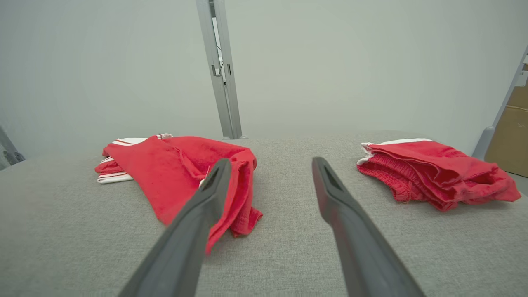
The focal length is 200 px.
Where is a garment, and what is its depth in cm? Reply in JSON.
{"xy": [177, 173], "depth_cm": 30.8}
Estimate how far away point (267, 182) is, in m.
0.319
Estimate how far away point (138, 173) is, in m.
0.316
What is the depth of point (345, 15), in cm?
59.5
